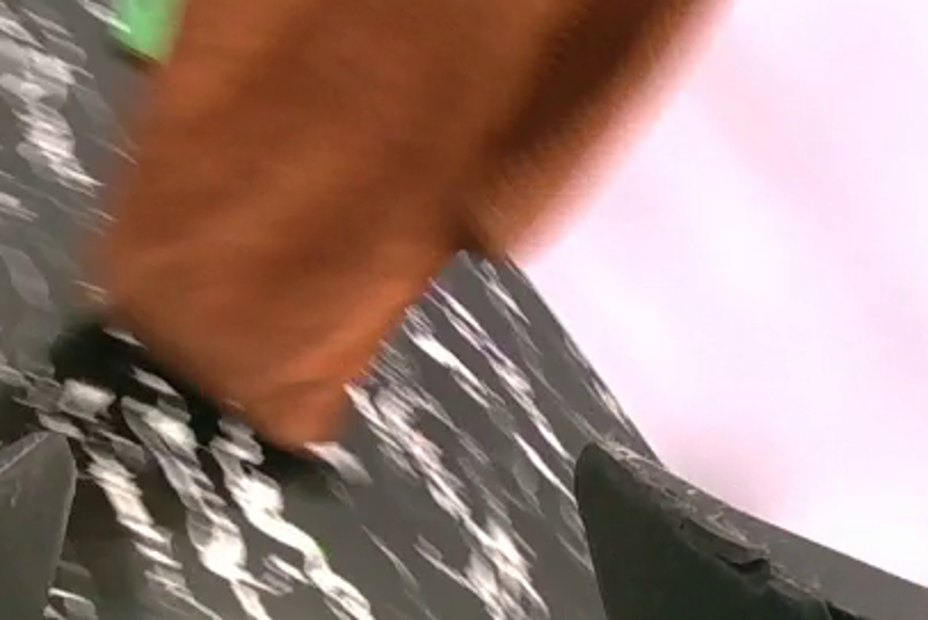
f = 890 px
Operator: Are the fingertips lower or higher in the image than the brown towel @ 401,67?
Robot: lower
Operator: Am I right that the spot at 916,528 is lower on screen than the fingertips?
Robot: yes
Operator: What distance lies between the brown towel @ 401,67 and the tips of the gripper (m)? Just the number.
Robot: 0.217
